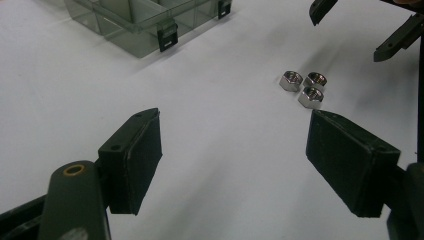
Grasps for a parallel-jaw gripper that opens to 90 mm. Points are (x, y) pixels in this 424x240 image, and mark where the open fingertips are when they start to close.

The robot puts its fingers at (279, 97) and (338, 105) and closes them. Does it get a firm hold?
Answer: Yes

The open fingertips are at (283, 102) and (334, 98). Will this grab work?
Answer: Yes

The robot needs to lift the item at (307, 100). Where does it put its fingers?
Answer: [[291, 105], [326, 95]]

